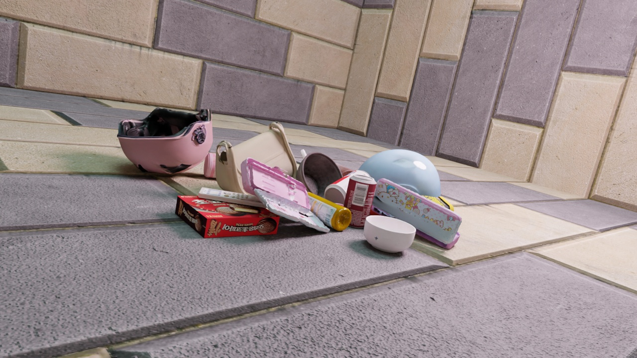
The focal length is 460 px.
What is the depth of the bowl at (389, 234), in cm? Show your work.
Edge pixels: (363, 234), (415, 234)
Physical size: about 10.6 cm
Size in the image = 415 - 363 = 52 px
Distance from the camera = focal length * physical size / size in the image = 460 * 10.6 / 52 = 93.8 cm
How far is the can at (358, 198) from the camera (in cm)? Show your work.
Edge pixels: (364, 175), (353, 227)
Physical size: about 12.2 cm
Size in the image = sqrt((364 - 353)^2 + (227 - 175)^2) = 53 px
Distance from the camera = focal length * physical size / size in the image = 460 * 12.2 / 53 = 105.9 cm
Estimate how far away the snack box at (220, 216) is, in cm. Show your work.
Edge pixels: (175, 212), (277, 230)
Physical size: about 20.1 cm
Size in the image = sqrt((277 - 175)^2 + (230 - 212)^2) = 104 px
Distance from the camera = focal length * physical size / size in the image = 460 * 20.1 / 104 = 88.9 cm
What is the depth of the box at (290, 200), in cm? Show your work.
Edge pixels: (241, 177), (329, 230)
Physical size: about 20.9 cm
Size in the image = sqrt((329 - 241)^2 + (230 - 177)^2) = 103 px
Distance from the camera = focal length * physical size / size in the image = 460 * 20.9 / 103 = 93.3 cm
